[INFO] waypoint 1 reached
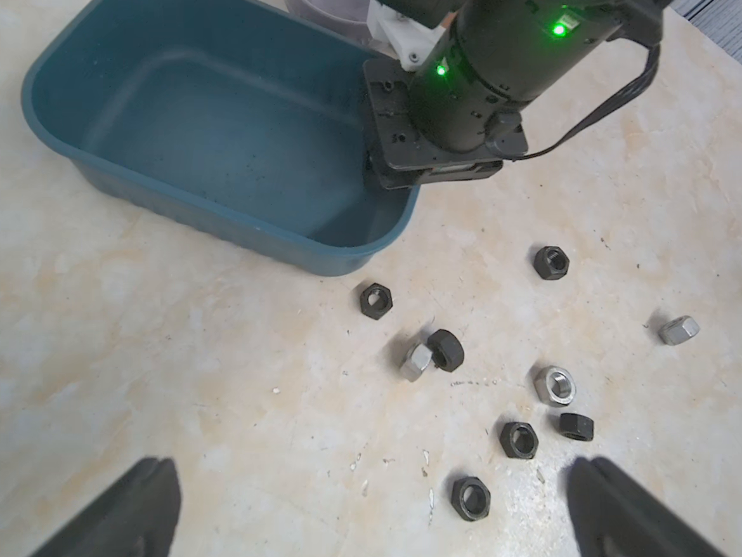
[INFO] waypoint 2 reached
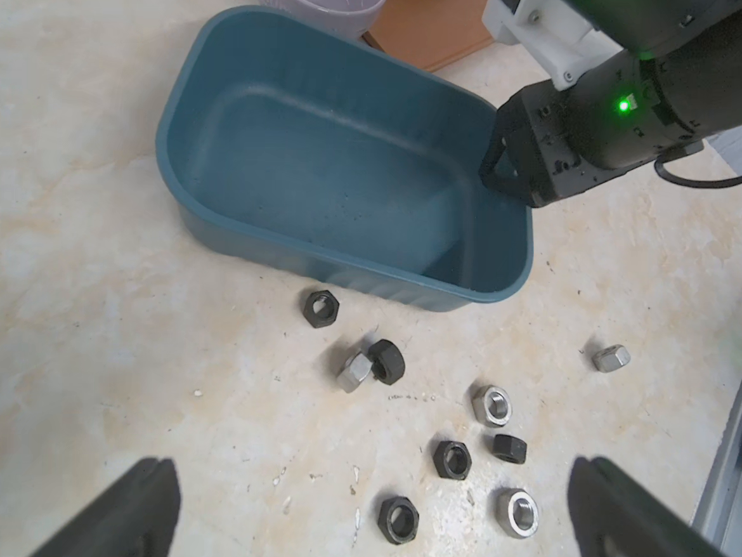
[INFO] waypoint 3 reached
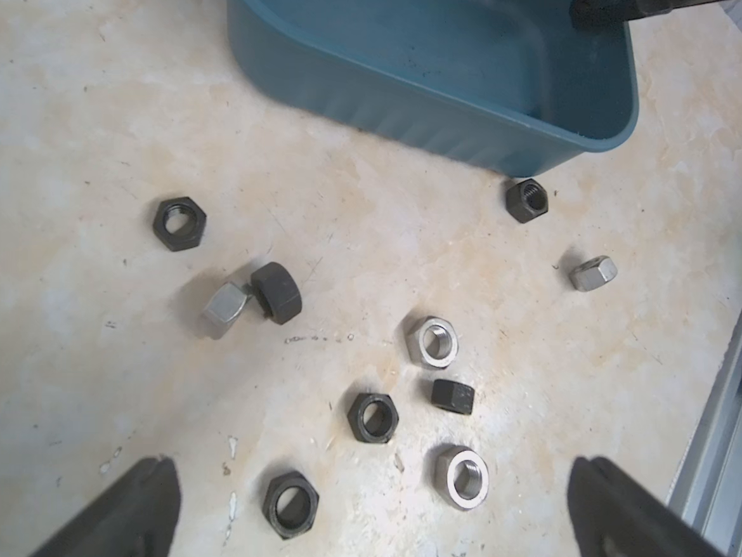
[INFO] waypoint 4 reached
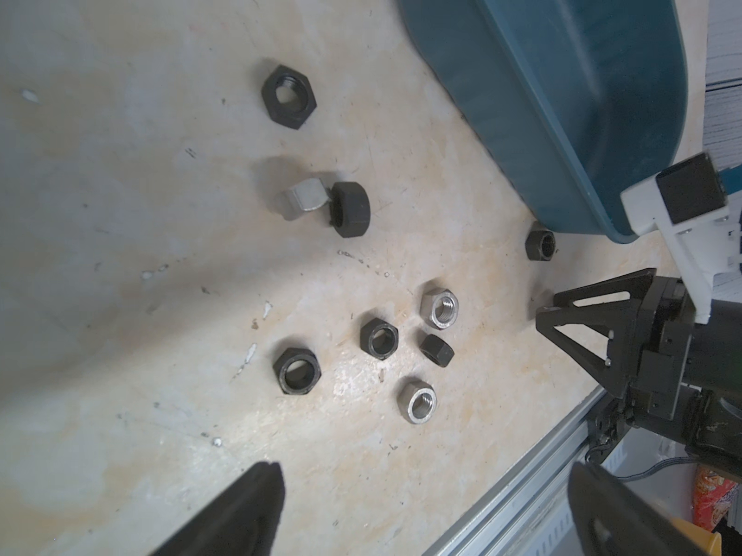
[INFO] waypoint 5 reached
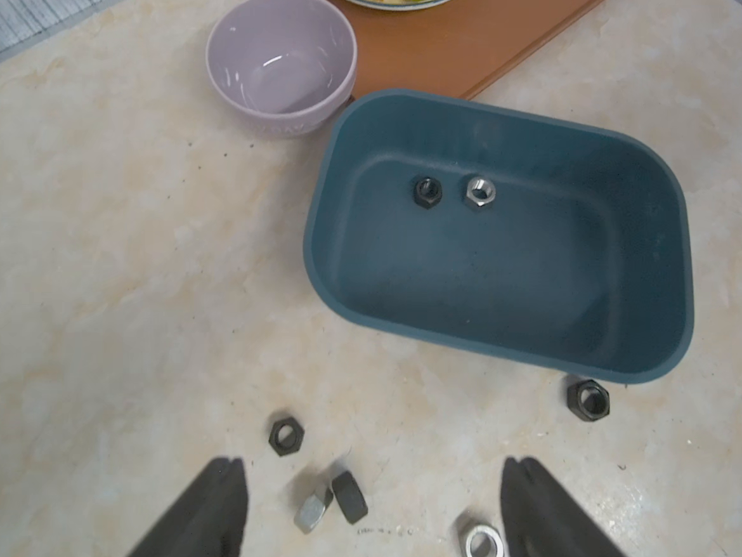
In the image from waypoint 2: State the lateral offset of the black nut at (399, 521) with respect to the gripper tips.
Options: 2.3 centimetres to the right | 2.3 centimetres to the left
2.3 centimetres to the right
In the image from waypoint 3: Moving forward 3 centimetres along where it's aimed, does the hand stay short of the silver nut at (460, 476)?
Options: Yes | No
Yes
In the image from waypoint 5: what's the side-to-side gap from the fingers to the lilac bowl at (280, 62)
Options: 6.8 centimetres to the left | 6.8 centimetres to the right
6.8 centimetres to the left
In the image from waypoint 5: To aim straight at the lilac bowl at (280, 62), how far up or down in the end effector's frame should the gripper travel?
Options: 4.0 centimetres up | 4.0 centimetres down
4.0 centimetres up
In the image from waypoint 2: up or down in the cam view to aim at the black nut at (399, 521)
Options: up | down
down
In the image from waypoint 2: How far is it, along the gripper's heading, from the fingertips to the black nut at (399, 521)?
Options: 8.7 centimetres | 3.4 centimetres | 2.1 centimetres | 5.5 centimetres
8.7 centimetres
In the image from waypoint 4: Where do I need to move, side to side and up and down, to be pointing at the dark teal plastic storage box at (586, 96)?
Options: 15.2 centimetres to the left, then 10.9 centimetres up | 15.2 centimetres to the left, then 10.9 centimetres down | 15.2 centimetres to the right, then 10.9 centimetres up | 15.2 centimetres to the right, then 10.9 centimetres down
15.2 centimetres to the right, then 10.9 centimetres up
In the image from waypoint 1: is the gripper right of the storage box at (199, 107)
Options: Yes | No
Yes
